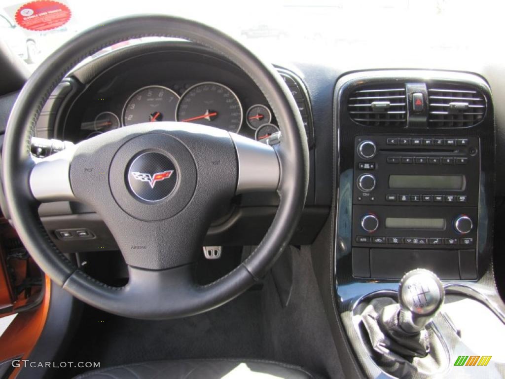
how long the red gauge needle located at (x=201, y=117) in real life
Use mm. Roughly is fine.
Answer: 62
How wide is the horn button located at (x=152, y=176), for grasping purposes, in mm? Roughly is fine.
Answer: 114
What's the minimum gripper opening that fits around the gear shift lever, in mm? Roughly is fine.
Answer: 58
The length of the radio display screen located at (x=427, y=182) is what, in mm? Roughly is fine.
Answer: 116
